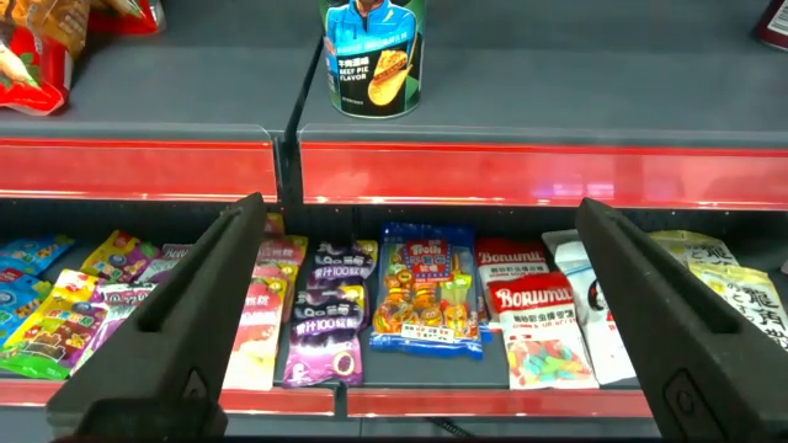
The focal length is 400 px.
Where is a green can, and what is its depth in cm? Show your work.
Pixel: (373, 55)
Endpoints: (326, 59), (421, 59)
Apparent span = 421 − 326 = 95 px
Real span ≈ 5.7 cm
Depth = focal length × real span ÷ apparent span = 400 × 5.7 ÷ 95 = 24.0 cm
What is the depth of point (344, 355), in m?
0.542
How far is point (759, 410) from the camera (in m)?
0.064
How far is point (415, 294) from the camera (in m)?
0.595
